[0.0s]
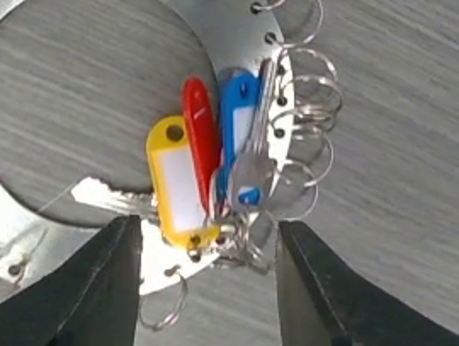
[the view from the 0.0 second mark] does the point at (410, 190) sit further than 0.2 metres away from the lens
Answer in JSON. {"estimate": true}
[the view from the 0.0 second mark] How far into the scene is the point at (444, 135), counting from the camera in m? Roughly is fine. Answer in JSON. {"estimate_m": 0.26}
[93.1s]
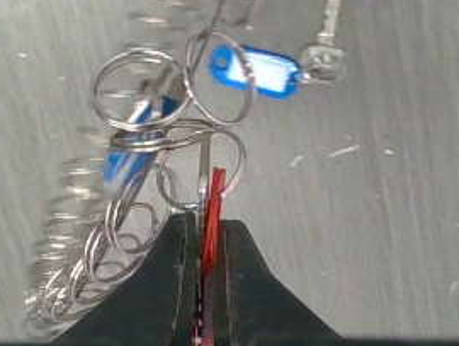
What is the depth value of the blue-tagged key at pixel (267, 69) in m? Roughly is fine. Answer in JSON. {"estimate_m": 0.35}
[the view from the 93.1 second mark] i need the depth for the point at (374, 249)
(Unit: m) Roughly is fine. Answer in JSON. {"estimate_m": 0.39}
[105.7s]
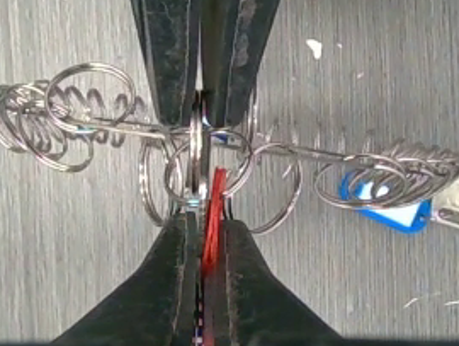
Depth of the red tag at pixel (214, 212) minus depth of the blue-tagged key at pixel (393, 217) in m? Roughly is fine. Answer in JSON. {"estimate_m": -0.23}
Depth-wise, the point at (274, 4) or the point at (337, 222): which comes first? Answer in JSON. {"estimate": "point at (274, 4)"}
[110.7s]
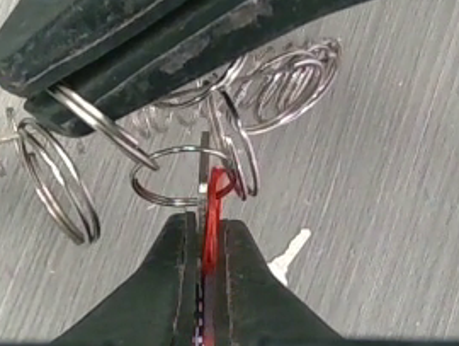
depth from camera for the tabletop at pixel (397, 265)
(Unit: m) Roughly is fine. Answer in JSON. {"estimate_m": 0.46}
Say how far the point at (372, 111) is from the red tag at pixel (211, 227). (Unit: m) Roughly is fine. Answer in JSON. {"estimate_m": 0.34}
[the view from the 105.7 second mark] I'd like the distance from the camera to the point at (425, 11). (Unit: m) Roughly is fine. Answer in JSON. {"estimate_m": 0.35}
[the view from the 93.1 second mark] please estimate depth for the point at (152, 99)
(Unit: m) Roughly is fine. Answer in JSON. {"estimate_m": 0.36}
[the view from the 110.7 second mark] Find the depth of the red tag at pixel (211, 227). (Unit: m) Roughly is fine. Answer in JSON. {"estimate_m": 0.12}
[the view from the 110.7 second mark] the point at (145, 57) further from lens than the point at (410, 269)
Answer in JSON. {"estimate": false}
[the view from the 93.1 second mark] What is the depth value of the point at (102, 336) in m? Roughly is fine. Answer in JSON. {"estimate_m": 0.08}
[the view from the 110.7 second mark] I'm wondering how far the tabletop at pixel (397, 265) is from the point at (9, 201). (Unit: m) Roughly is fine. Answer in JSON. {"estimate_m": 0.25}
